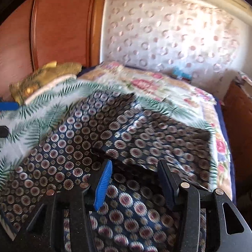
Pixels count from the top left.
Input: Out of the spot at pixel x=163, y=73 and the spot at pixel x=194, y=45, which is closer in? Answer in JSON.
Output: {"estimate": "spot at pixel x=194, y=45"}
Input: How far would I have to move to get from the spot at pixel x=163, y=73 to the spot at pixel x=215, y=99 in a straight line, in m? Answer in JSON.
Output: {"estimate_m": 1.01}
Input: I want to know how far the spot at pixel x=119, y=47 is from the spot at pixel x=116, y=72. Give it in m. Answer in JSON.
Output: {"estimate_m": 1.02}
Input: How far is the spot at pixel x=208, y=54 away from the spot at pixel x=194, y=45, in m? Answer in JSON.
Output: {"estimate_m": 0.25}
Input: depth check: the spot at pixel x=147, y=50 beyond the spot at pixel x=215, y=99? Answer in JSON.
Output: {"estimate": true}
Input: Please report the distance between the lens and the spot at pixel x=208, y=54. Give it in m. Answer in JSON.
Output: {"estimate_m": 1.27}
